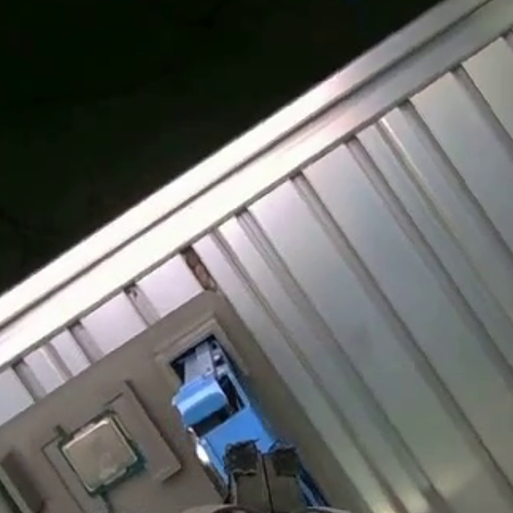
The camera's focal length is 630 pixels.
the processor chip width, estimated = 3 cm
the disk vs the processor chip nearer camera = the disk
